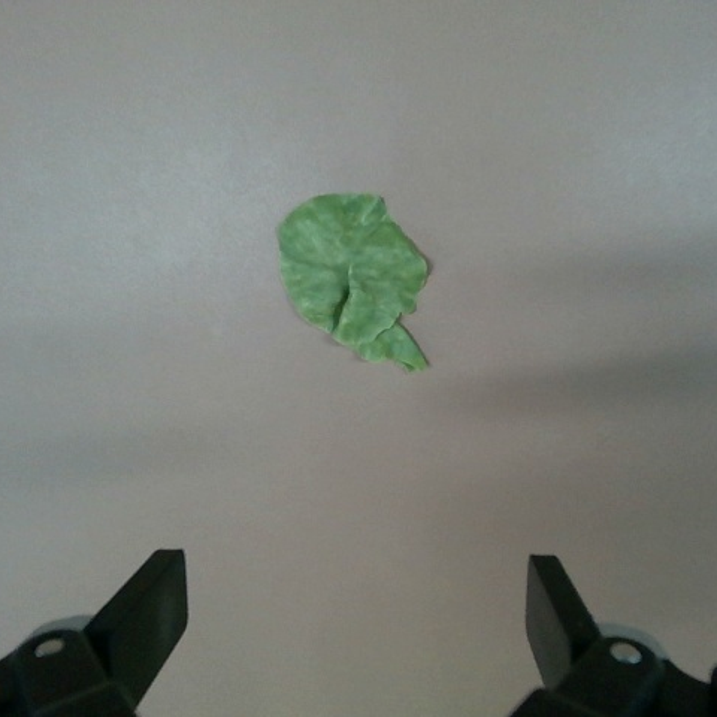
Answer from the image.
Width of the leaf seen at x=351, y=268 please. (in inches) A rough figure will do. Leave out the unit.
4
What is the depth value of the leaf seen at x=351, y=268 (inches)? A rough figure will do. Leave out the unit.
16
